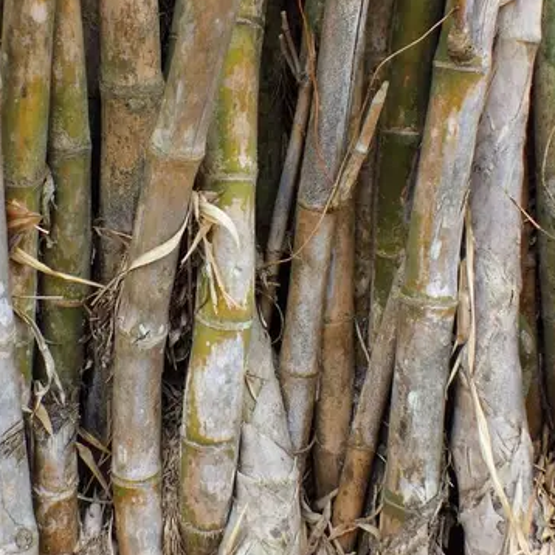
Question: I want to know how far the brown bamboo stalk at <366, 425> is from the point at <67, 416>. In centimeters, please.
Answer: 49 centimeters

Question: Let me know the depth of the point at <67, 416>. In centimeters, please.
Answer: 219 centimeters

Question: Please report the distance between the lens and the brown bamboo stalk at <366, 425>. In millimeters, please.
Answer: 2215 millimeters

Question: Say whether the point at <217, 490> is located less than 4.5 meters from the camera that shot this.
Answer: yes

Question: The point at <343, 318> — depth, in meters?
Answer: 2.27 meters

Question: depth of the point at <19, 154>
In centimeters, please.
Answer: 205 centimeters

